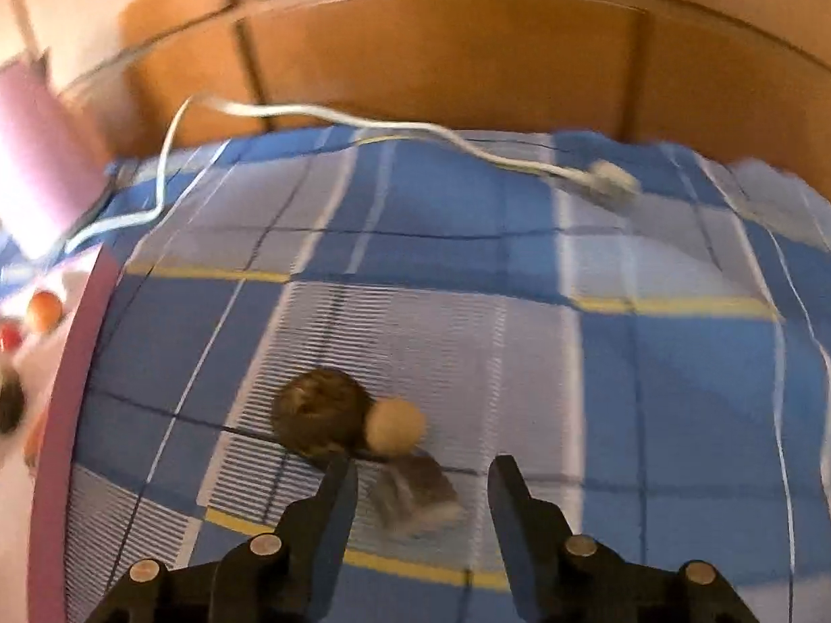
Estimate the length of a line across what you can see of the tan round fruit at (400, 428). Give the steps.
Physical size ≈ 2.6 cm
Opposite edges: (366, 420), (424, 435)
Size in pixels = √((424 − 366)² + (435 − 420)²) = 60 px
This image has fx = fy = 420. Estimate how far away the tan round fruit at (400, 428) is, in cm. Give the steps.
Distance from the camera = focal length × physical size ÷ size in pixels = 420 × 2.6 ÷ 60 = 18.2 cm
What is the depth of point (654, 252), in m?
0.214
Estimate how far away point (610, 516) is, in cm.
16.1
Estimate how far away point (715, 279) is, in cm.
19.8
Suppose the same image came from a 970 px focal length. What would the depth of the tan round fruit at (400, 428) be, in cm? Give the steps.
Distance from the camera = focal length × physical size ÷ size in pixels = 970 × 2.6 ÷ 60 = 42.0 cm
